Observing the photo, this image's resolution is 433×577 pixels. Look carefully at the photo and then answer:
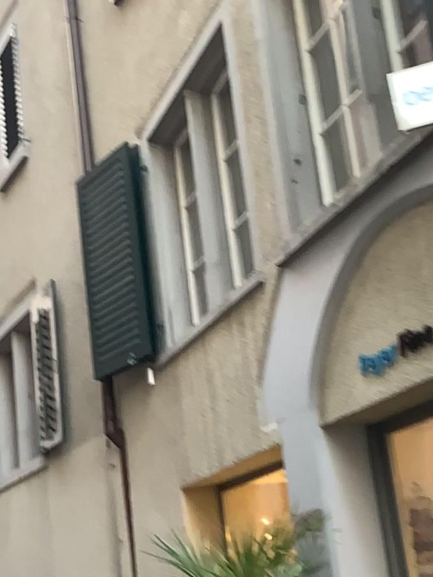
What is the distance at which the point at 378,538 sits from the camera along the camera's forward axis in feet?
15.1

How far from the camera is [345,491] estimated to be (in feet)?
15.2

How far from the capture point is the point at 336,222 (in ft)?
15.2

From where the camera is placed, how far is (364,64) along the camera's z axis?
477 centimetres

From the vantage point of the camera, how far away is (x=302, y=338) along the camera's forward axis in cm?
483

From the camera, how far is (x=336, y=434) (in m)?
4.63
